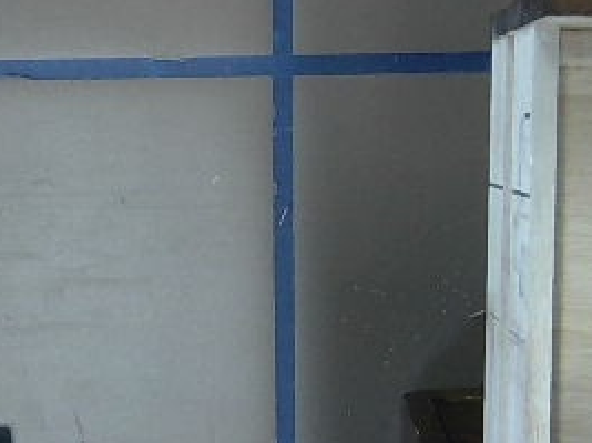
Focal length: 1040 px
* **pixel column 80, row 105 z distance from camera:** 19 inches
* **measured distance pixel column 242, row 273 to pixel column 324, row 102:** 4 inches
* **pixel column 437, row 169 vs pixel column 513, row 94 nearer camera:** pixel column 513, row 94
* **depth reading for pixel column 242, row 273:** 20 inches
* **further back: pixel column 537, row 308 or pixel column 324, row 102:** pixel column 324, row 102
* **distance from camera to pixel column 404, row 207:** 20 inches
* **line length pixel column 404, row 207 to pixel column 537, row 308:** 6 inches
